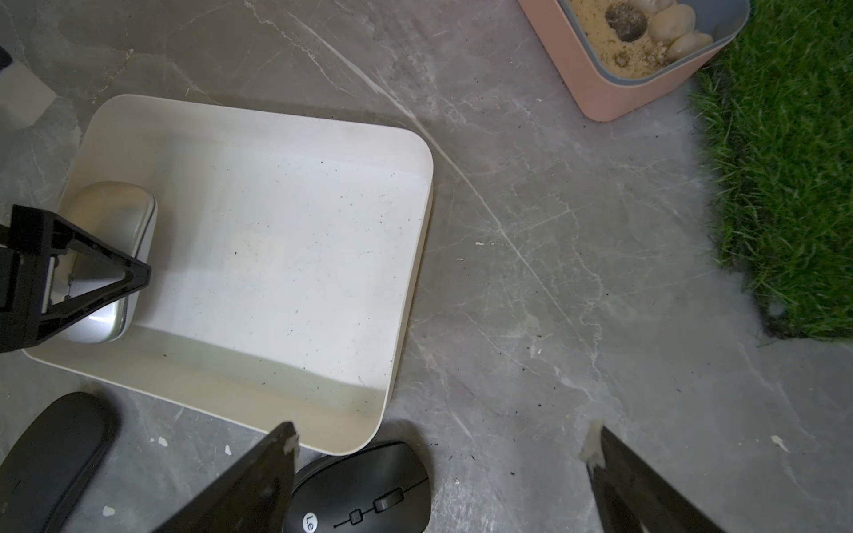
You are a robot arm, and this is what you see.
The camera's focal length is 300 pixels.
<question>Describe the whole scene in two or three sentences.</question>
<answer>A white rectangular tray with rounded corners sits on a grey, veined surface, and a black gripper reaches in from the left towards a silver computer mouse in it. Two dark computer mice lie near the bottom left, one partly behind the blurry tip of a gripper finger. At the top right are a pink container with a blue-grey inside holding sand and stones, and a patch of green grass-like turf.</answer>
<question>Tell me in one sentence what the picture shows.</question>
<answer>The picture shows a top-down view of a white tray with a silver mouse inside, dark mice nearby, and a pink container of sand and stones beside a patch of green turf on a grey surface.</answer>
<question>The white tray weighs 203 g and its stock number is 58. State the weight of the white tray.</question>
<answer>The white tray weighs 203 g.</answer>
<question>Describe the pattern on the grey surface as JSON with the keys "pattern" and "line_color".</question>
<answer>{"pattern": "marble-like veining", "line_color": "white"}</answer>
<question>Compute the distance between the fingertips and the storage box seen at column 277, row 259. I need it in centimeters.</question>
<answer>about 19.5 cm</answer>
